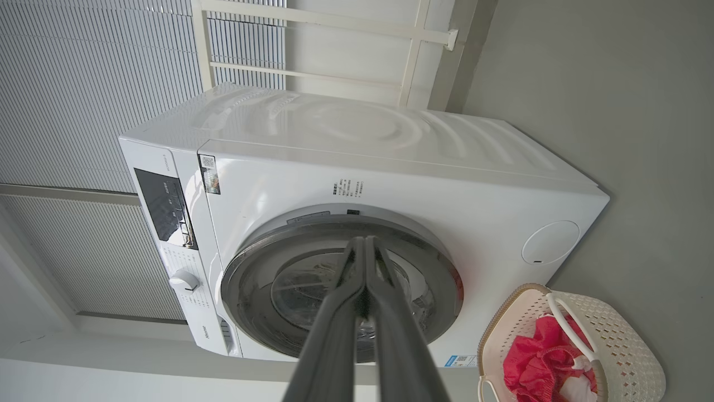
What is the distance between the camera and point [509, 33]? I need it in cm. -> 78.7 centimeters.
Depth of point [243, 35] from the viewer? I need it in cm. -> 106.6 centimeters.
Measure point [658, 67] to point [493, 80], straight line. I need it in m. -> 0.512 meters.
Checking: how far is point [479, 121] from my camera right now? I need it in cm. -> 71.2 centimeters.
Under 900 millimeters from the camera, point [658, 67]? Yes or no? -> Yes.
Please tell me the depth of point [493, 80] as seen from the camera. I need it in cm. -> 85.6 centimeters.
